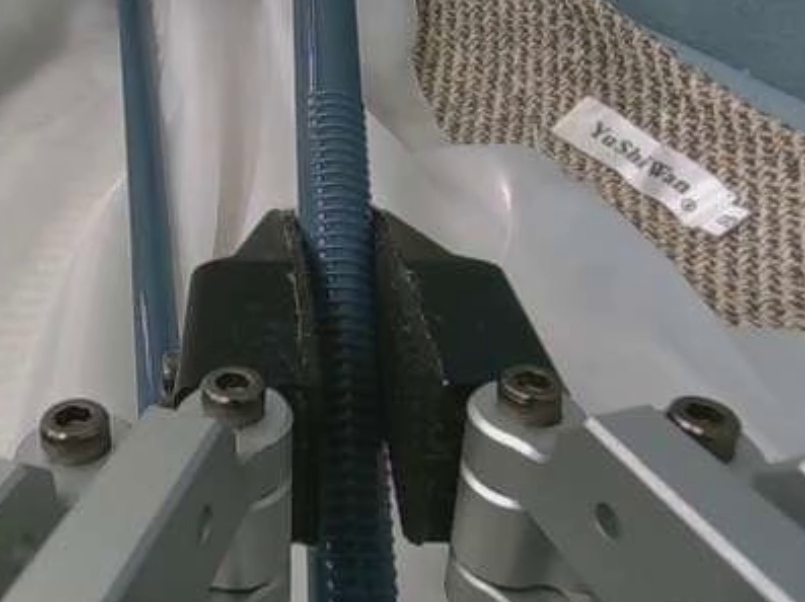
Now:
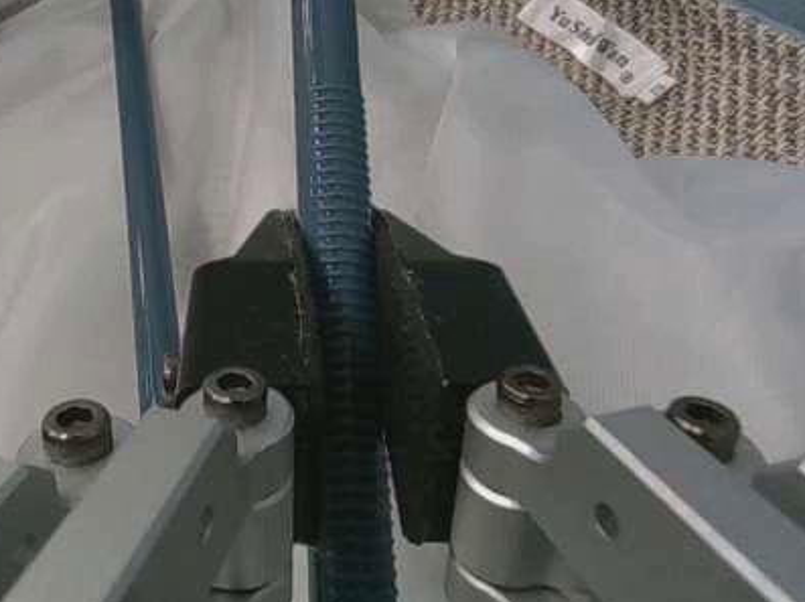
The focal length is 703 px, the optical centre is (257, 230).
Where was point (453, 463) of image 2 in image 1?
on the gripper
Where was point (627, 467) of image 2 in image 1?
on the gripper
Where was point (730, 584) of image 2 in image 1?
on the gripper
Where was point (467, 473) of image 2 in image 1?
on the gripper
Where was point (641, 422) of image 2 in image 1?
on the gripper
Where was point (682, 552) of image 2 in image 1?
on the gripper
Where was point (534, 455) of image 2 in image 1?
on the gripper
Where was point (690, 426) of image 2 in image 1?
on the gripper
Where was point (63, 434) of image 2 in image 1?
on the gripper
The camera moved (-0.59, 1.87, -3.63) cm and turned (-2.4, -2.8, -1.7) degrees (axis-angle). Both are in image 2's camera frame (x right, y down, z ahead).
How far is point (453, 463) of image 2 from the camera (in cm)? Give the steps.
In image 1: it moves with the camera, so can't triangulate
Depth ≈ 11.6 cm
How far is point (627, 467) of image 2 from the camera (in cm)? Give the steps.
In image 1: it moves with the camera, so can't triangulate
Depth ≈ 8.5 cm
